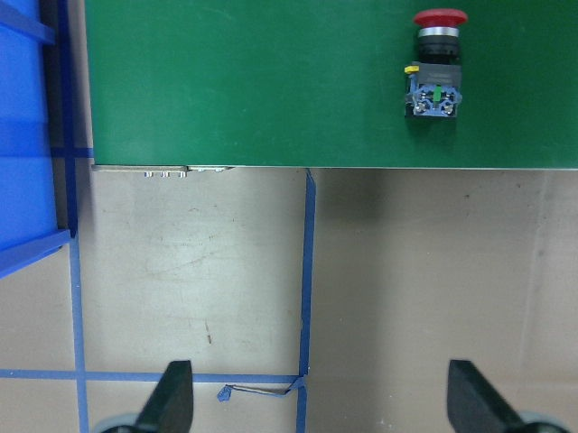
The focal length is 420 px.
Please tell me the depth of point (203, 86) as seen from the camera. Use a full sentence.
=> From where the picture was taken, point (203, 86) is about 339 millimeters away.
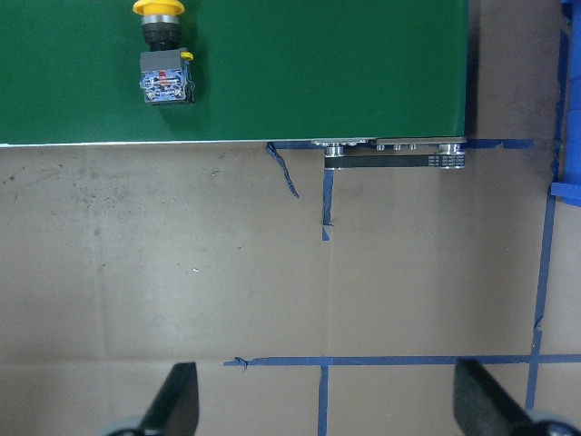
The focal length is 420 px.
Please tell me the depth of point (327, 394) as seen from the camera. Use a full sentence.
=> From where the picture was taken, point (327, 394) is about 479 millimeters away.
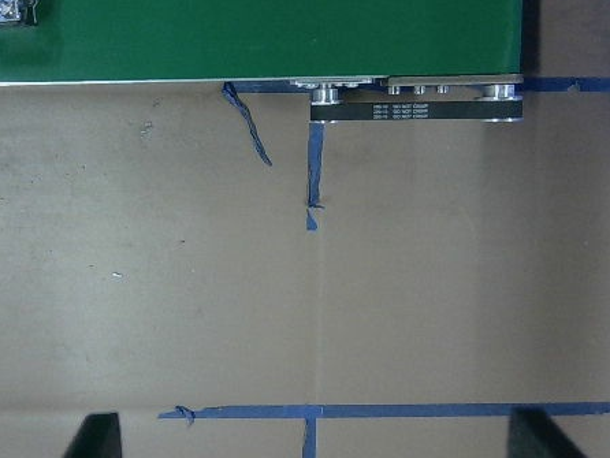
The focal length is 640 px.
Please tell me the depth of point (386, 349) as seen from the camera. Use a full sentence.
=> From where the picture was taken, point (386, 349) is about 477 millimeters away.
